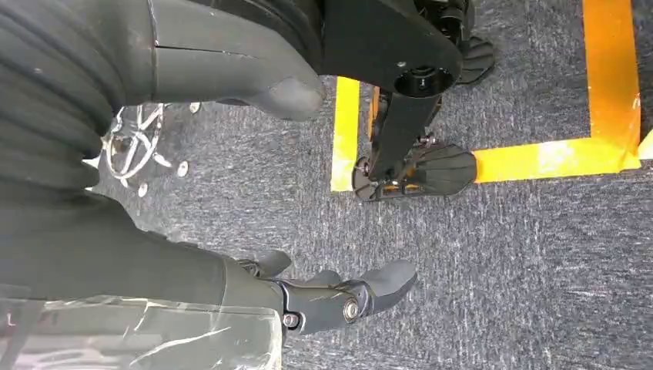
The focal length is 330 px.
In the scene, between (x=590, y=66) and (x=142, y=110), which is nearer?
(x=590, y=66)

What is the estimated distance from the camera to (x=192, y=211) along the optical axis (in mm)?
978

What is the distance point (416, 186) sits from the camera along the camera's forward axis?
638mm

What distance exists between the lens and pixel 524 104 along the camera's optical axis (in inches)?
23.18

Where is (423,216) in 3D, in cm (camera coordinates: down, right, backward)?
(5.6, 18.4, -63.7)

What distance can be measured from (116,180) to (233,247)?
63.4 cm

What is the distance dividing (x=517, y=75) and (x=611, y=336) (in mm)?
442

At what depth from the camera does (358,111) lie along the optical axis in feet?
2.532

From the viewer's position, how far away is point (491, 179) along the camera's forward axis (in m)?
0.589

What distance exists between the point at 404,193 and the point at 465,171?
0.383 feet

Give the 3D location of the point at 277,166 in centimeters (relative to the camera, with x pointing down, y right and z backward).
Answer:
(-5.3, -12.6, -85.5)

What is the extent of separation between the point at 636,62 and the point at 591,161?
17.1 centimetres

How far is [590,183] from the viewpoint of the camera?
0.516 m

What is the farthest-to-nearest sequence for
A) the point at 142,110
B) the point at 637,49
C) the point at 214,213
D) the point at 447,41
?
the point at 142,110, the point at 214,213, the point at 637,49, the point at 447,41

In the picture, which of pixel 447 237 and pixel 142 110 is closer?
pixel 447 237

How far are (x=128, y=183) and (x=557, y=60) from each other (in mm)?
1257

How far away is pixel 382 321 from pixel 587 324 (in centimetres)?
31.9

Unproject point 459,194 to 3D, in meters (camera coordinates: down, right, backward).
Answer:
(0.013, 0.244, -0.612)

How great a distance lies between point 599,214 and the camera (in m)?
0.502

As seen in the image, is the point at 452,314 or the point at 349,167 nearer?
the point at 452,314

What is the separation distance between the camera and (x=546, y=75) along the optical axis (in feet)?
1.902

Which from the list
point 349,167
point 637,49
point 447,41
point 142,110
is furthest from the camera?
point 142,110

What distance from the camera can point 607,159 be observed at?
0.511 meters
